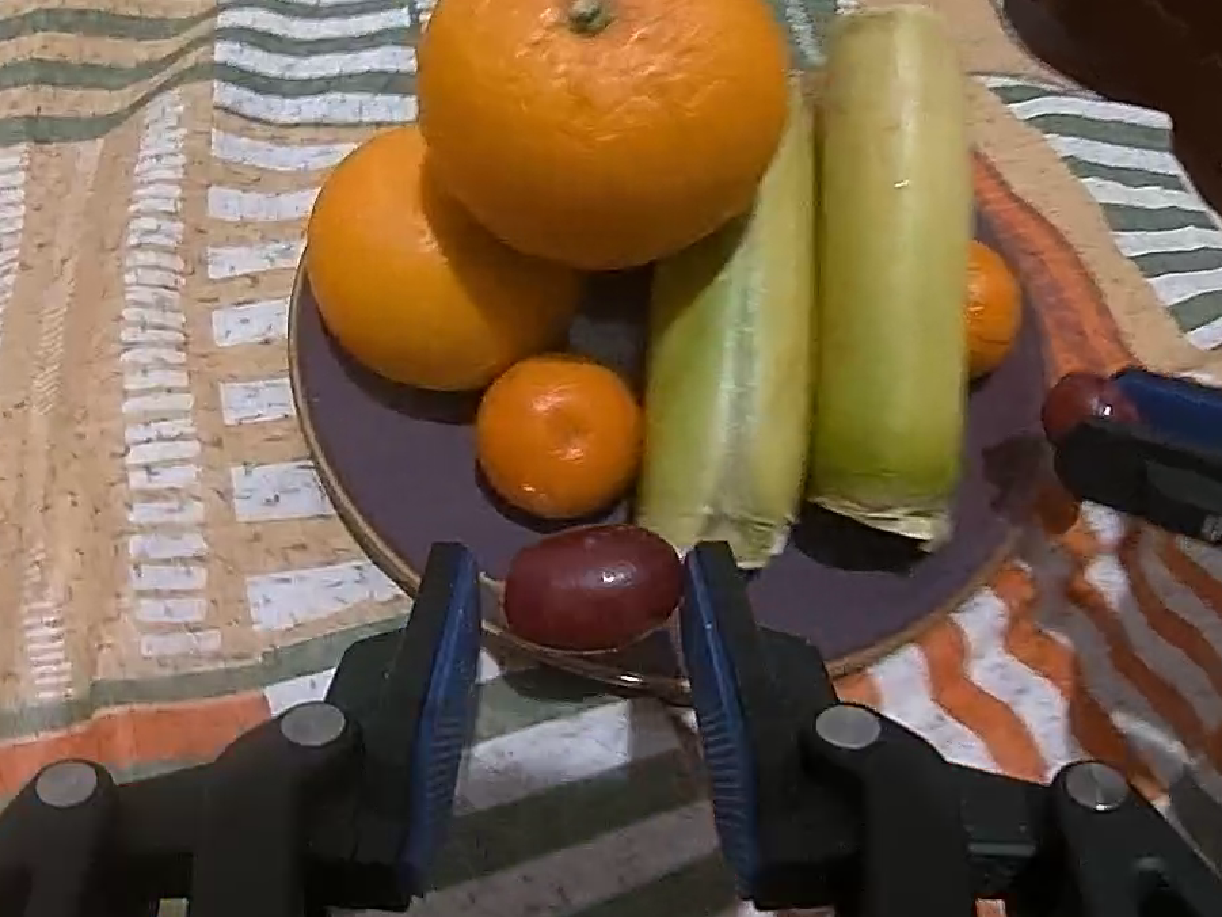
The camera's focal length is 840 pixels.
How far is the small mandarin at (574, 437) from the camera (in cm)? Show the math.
Real size ~ 3.3 cm
Edges: (475, 437), (642, 437)
Size in pixels = 642 - 475 = 167 px
Distance = focal length * real size / size in pixels = 840 * 3.3 / 167 = 16.6 cm
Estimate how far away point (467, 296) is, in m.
0.164
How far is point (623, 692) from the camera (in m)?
0.155
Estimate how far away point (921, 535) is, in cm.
15.4
